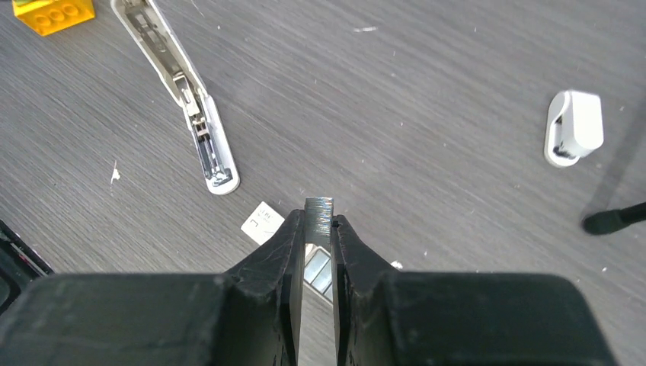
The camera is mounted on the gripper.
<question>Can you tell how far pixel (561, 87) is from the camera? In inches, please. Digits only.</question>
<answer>12.5</answer>
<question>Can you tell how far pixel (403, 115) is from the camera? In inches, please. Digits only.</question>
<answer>12.5</answer>
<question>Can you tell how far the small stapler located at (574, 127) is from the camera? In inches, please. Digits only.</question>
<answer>10.5</answer>
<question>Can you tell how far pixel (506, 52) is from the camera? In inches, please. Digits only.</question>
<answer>13.0</answer>
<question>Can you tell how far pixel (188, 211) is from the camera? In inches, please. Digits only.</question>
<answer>12.0</answer>
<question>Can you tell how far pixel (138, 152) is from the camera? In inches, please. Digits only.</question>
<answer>12.8</answer>
